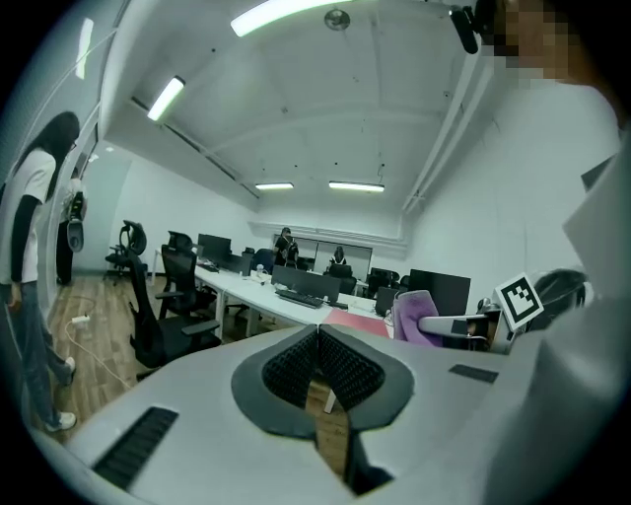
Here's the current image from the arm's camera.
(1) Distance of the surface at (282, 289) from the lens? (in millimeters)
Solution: The camera is 1487 millimeters from the surface at (282, 289).
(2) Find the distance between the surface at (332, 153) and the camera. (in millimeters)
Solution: Somewhere near 2878 millimeters.
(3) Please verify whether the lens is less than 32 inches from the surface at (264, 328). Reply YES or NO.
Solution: NO
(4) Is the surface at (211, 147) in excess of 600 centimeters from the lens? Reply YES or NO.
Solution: NO
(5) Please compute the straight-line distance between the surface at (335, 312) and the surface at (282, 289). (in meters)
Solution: Just about 0.603 meters.
